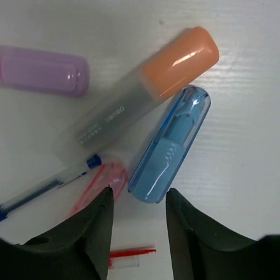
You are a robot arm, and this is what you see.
forward gap from fingertips along the gripper's pointing direction to the blue marker at [170, 145]	0.031 m
the blue marker at [170, 145] side relative to gripper (left/right)	Right
the orange-capped marker at [146, 90] lateral displacement from the jaws	Right by 0.005 m
axial distance tip to the orange-capped marker at [146, 90]	0.044 m
